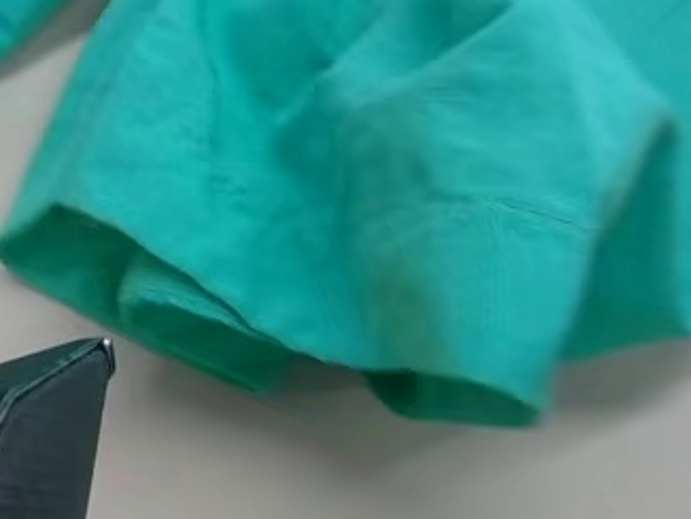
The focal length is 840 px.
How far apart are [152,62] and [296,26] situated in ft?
0.109

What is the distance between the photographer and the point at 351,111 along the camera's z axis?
14.8cm

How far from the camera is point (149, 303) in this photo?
0.151 meters

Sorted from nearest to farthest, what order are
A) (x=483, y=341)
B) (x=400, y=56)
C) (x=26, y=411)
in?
(x=26, y=411)
(x=483, y=341)
(x=400, y=56)

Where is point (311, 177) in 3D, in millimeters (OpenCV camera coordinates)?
(-7, -16, 162)

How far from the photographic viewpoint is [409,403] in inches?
5.63

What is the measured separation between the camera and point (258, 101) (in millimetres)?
176

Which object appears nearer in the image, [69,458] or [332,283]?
[69,458]

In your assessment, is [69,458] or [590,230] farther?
[590,230]

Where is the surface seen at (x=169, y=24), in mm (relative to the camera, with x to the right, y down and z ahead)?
(-36, -47, 170)

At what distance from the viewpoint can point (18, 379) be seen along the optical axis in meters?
0.078

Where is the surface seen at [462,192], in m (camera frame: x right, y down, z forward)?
(0.018, -0.010, 0.129)

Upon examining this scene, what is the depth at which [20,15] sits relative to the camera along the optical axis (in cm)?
19.2

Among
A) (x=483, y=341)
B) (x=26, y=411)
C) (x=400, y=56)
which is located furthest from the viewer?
(x=400, y=56)

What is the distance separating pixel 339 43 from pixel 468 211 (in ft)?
0.216

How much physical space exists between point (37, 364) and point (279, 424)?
0.091 meters

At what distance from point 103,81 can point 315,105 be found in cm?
4.3

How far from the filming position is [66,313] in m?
0.182

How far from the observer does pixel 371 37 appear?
17.4cm

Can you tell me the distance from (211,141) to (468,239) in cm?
6.3

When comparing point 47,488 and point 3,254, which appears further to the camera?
point 3,254

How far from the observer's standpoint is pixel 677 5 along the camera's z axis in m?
0.180

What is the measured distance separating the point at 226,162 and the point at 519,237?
0.213 feet
